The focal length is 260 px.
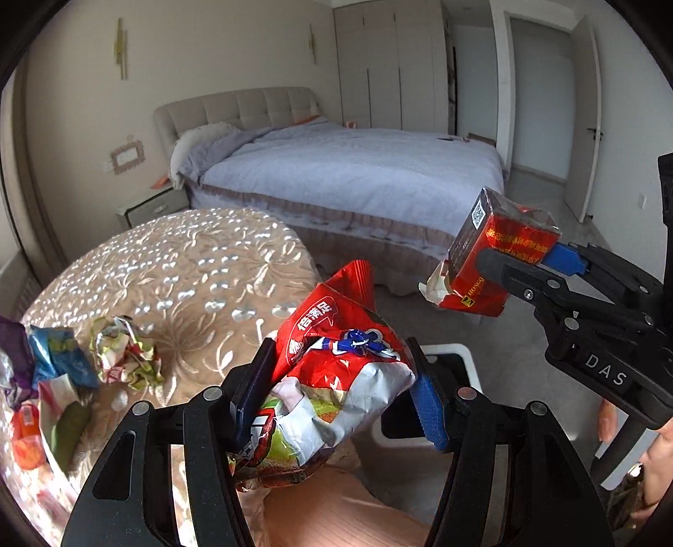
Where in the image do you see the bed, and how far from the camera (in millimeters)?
(357, 176), 844 millimeters

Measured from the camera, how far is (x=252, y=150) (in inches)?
57.50

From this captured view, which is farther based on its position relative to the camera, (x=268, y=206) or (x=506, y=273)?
(x=268, y=206)

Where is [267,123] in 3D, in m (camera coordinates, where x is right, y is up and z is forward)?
(-0.666, 1.496, 2.055)

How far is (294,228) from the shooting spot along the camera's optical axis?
1126mm

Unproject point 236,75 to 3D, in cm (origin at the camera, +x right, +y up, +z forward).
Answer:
(-92.8, 188.0, 166.9)

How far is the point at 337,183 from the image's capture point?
88.6 cm

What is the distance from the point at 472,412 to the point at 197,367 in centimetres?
21.0

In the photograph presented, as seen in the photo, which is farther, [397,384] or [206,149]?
[206,149]

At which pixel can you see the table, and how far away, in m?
[202, 269], 0.317 m

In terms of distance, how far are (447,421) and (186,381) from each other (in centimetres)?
20.2

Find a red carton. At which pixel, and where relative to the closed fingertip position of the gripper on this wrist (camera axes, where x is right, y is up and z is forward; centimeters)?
[498,244], offset (8.5, 5.4, -1.4)

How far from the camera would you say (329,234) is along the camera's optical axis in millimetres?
1029

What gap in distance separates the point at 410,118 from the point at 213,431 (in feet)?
11.440

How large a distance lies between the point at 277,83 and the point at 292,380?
2955mm

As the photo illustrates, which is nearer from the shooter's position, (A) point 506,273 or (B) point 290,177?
(A) point 506,273

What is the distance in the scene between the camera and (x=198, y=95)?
149.1 centimetres

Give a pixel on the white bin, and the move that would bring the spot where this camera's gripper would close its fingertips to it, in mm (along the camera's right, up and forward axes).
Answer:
(458, 357), offset (244, -119, 336)

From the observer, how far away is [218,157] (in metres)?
1.393

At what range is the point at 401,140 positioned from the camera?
141.4cm

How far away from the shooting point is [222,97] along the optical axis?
5.371ft

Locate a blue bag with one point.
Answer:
(58,355)
